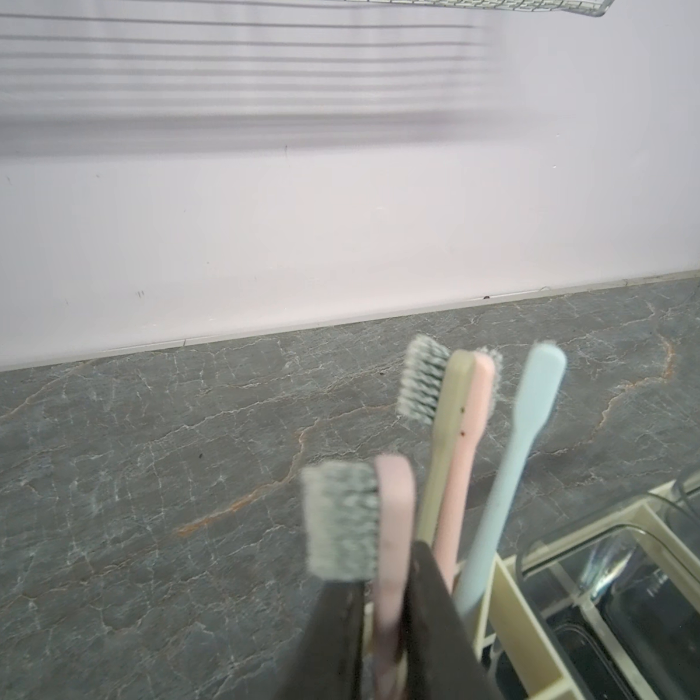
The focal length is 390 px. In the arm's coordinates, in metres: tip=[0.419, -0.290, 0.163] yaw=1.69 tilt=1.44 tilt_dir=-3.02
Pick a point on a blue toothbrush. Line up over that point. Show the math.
Blue toothbrush: pixel (535, 412)
Where the gripper would land: (375, 567)
Gap right in the image ≈ 0.044 m
Gap up in the image ≈ 0.031 m
Image right, in the arm's axes = (cos(yaw), sin(yaw)) = (cos(1.69), sin(1.69)) = (-0.119, 0.993)
Image up, in the arm's axes = (-sin(yaw), cos(yaw)) = (-0.993, -0.119)
Move = gap right * image right + gap up * image up = 0.044 * (-0.119, 0.993) + 0.031 * (-0.993, -0.119) = (-0.036, 0.040) m
Target = tip + move = (0.419, -0.290) + (-0.036, 0.040) = (0.383, -0.250) m
Distance to move = sqrt((-0.036)^2 + 0.040^2) = 0.054 m
Lined up already (within 0.02 m)? 0.054 >= 0.02, so no
